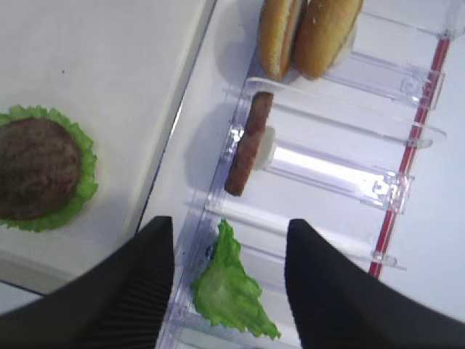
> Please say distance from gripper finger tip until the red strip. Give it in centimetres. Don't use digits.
thirty-four centimetres
